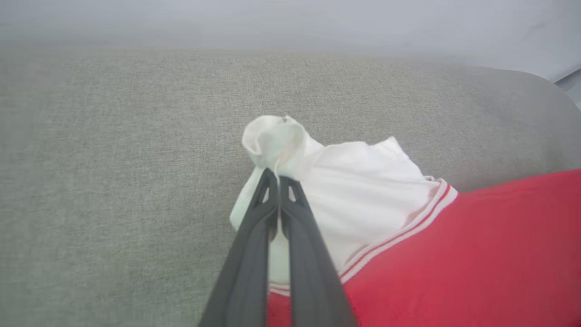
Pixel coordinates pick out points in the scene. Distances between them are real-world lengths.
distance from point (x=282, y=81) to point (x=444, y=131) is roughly two hundred six millimetres
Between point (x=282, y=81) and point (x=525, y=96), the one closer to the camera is point (x=282, y=81).
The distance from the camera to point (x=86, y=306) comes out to one hundred thirty-three millimetres.
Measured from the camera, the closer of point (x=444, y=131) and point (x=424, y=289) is point (x=424, y=289).
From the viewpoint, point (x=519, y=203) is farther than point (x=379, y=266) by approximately sixty-six millimetres.
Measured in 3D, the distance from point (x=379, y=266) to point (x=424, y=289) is forty-five millimetres.
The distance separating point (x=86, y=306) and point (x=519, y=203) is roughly four hundred ten millimetres.
